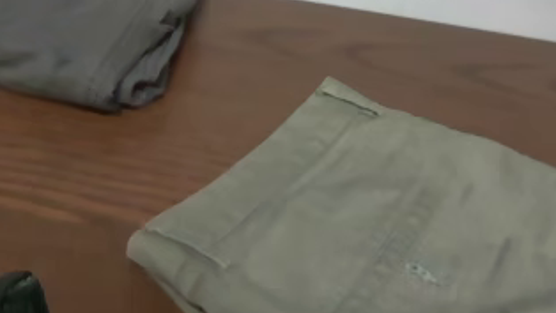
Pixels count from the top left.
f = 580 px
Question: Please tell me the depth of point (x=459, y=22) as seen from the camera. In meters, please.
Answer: I'd say 0.589 meters.

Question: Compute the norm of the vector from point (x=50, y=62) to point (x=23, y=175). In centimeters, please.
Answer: approx 7.9 centimeters

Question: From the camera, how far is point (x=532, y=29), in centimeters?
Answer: Point (x=532, y=29) sits about 58.7 centimeters away.

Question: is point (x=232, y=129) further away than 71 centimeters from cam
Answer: no

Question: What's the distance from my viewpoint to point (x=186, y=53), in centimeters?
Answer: 47.8 centimeters.

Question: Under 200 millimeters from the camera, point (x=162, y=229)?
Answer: no

